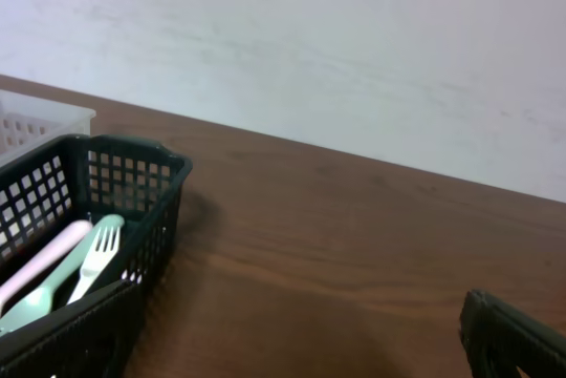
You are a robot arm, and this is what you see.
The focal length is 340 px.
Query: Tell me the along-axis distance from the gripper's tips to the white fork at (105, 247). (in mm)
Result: 182
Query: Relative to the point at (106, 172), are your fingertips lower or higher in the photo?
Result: Lower
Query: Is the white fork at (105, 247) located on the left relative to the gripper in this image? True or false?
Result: True
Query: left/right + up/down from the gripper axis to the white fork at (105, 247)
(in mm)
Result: 176 to the left / 105 down
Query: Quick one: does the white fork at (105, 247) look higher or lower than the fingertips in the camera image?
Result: Higher
